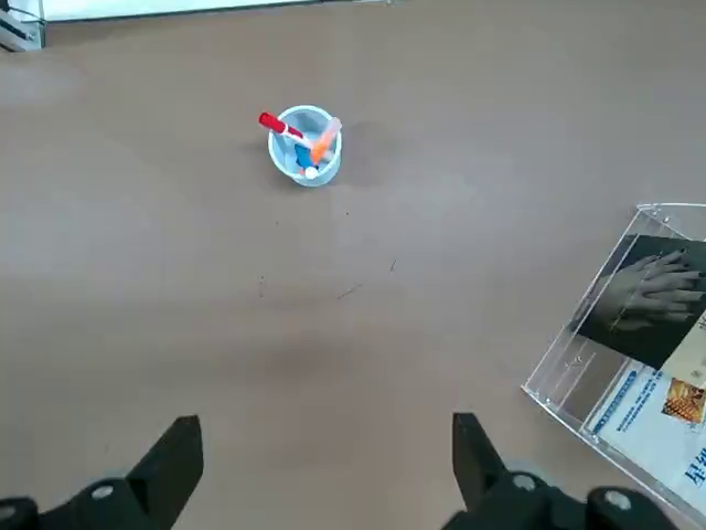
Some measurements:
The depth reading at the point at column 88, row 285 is 64.2 centimetres.
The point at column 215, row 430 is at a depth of 64.7 centimetres.
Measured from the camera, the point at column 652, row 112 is 60.4 centimetres away.
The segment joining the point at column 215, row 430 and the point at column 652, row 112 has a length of 79.1 centimetres.
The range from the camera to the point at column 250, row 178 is 62.6 centimetres.
